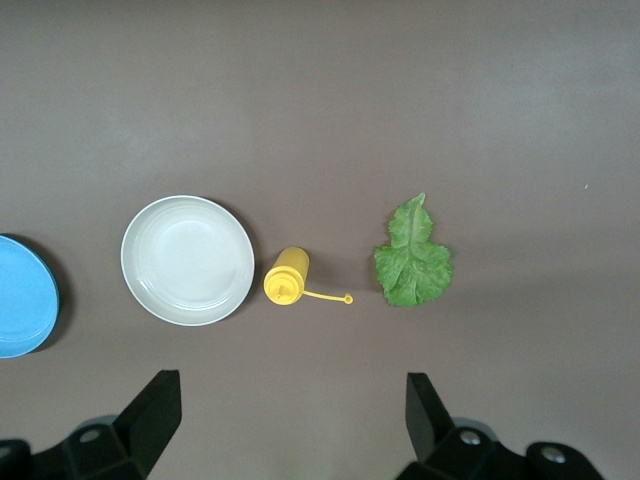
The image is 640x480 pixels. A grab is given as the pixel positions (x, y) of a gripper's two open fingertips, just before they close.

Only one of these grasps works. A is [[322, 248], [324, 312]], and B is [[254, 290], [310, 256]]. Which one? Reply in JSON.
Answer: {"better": "B", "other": "misses"}

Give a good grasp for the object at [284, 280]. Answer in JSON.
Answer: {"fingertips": [[260, 269], [311, 289]]}

